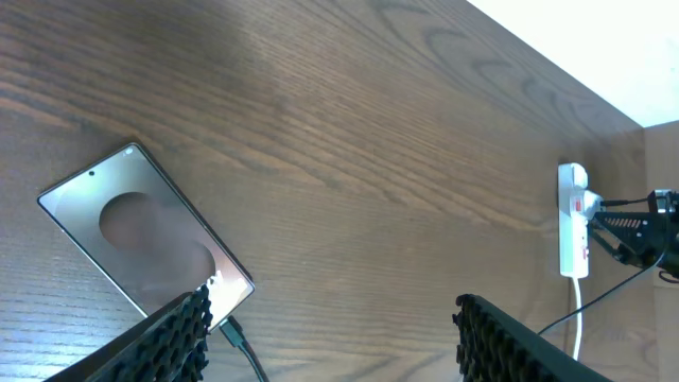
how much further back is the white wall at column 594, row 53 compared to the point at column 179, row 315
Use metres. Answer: approximately 0.573 metres
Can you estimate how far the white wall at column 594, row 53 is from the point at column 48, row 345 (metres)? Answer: approximately 0.887 metres
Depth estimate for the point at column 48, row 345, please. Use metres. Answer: approximately 0.243 metres
